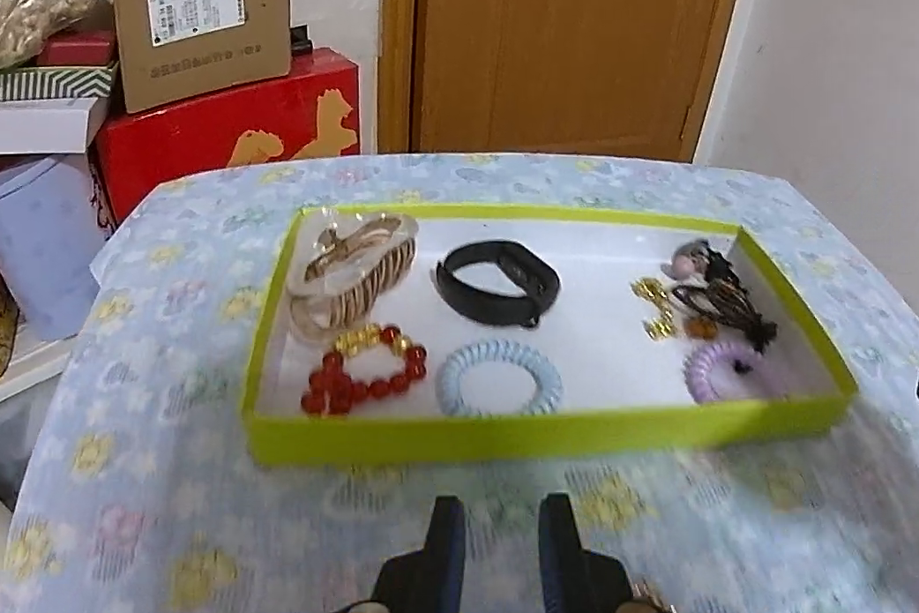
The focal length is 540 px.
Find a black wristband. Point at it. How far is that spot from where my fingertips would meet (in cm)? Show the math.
Where the fingertips would meet: pixel (498, 511), depth ~ 13.1 cm
Black wristband: pixel (538, 280), depth ~ 28.1 cm
Ahead = object depth - fingertip depth = 28.1 - 13.1 = 15.0 cm
Right of the fingertips ~ 2.1 cm
Down from the fingertips ~ -8.2 cm
Total distance = sqrt(ahead**2 + right**2 + down**2) = sqrt(15.0**2 + 2.1**2 + (-8.2)**2) = 17.2 cm
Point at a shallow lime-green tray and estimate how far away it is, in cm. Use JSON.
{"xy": [283, 440], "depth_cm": 19.2}
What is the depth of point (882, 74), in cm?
85.9
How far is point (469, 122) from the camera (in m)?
0.994
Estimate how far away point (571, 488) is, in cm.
21.4
